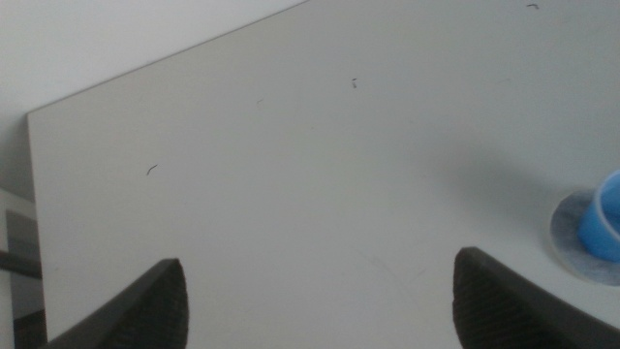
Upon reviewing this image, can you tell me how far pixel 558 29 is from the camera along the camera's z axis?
1.577 feet

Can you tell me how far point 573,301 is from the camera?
1.210 ft

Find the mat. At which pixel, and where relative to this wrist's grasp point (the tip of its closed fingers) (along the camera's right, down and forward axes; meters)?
(572, 231), offset (0.224, 0.020, 0.271)

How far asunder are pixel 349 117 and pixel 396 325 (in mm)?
220

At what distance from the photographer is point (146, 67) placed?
1.866 ft

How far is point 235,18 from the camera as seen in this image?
1.807ft

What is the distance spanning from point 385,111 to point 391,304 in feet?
0.670

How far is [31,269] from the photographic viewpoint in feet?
1.573

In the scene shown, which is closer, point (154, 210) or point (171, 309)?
point (171, 309)

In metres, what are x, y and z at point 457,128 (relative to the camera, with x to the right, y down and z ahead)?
(0.147, -0.050, 0.453)

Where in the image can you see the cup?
(607, 218)

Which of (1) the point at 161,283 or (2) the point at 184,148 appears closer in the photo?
(1) the point at 161,283

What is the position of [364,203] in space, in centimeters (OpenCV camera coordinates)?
(5.0, 2.6, 43.9)

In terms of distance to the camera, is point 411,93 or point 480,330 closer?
point 480,330

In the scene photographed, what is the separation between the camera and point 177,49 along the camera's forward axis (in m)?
0.564

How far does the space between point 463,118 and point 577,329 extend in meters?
0.405

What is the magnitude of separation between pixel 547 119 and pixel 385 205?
0.605 ft

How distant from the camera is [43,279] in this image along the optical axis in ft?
1.556

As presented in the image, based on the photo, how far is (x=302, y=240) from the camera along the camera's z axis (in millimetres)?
436
